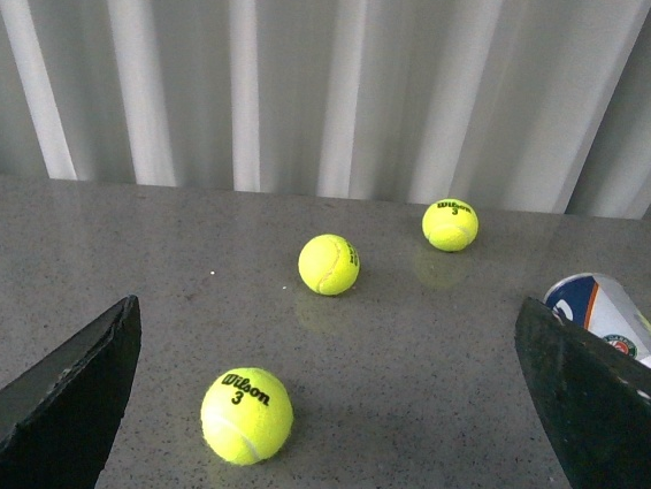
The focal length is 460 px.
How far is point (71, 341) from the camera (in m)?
0.082
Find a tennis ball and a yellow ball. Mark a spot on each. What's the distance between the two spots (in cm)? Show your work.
Tennis ball: pixel (245, 407), depth ≈ 32.3 cm
Yellow ball: pixel (450, 224), depth ≈ 57.6 cm
Difference in the image plane ≈ 26.8 cm
Depth difference = 57.6 - 32.3 = 25.3 cm
Distance = √(difference in the image plane² + depth difference²) = √(26.8² + 25.3²) = 36.9 cm
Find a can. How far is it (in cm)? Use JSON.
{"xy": [590, 299], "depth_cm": 36.5}
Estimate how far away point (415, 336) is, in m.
0.470
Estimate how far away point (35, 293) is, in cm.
49.6
